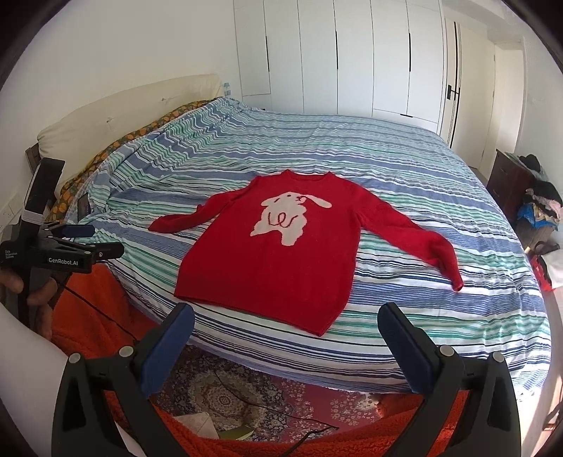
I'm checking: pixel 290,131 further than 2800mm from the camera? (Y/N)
N.

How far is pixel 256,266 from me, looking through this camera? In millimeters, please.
403mm.

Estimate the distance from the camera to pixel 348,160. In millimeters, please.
774mm.

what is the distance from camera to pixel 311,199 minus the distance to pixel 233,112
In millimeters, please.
-784mm.

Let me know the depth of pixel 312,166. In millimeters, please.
732mm.

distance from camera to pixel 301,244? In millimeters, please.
443mm.

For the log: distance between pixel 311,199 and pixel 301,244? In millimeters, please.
182mm.

